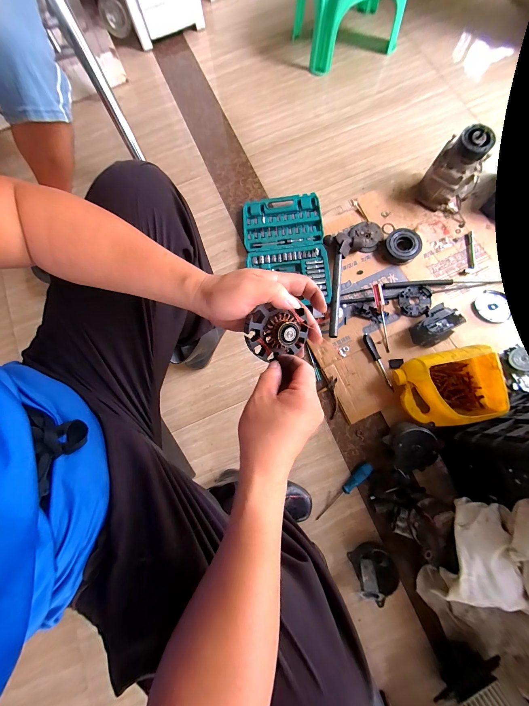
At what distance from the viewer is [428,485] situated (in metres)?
0.652

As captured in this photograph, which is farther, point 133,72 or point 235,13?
point 235,13

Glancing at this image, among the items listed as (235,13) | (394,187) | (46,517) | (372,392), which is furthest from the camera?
(235,13)

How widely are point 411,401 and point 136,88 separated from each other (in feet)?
5.120

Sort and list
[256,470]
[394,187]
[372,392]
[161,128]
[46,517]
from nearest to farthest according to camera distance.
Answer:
[256,470] < [46,517] < [372,392] < [394,187] < [161,128]

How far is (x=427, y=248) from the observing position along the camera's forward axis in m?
0.796

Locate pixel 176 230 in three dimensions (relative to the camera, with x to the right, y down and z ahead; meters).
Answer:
(-0.127, -0.178, 0.361)

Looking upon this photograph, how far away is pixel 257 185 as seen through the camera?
2.935ft

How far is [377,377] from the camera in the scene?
701 millimetres

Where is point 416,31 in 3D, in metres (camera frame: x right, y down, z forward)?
(0.645, -1.363, 1.058)

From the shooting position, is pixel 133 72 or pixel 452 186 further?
pixel 133 72

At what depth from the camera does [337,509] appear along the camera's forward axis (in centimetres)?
65.3

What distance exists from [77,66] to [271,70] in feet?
2.397

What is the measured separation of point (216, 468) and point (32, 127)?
87.6cm

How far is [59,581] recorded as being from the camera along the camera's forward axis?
0.962 ft

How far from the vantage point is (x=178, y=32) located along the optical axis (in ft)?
3.380

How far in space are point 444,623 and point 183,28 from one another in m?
2.203

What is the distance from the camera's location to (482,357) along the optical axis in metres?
0.603

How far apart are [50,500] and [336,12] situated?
1.562 meters

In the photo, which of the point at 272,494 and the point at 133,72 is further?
the point at 133,72

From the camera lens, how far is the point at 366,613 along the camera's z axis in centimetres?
61.2

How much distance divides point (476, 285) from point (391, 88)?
911 mm

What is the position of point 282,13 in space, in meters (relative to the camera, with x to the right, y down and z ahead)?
(0.091, -1.722, 1.264)
